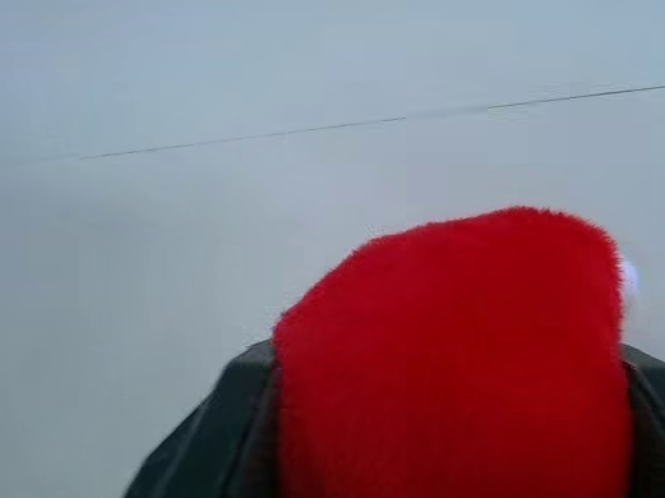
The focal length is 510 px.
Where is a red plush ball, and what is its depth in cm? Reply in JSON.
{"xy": [455, 411], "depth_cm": 6.4}
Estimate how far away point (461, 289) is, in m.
0.07
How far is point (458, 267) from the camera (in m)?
0.08
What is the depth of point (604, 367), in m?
0.07
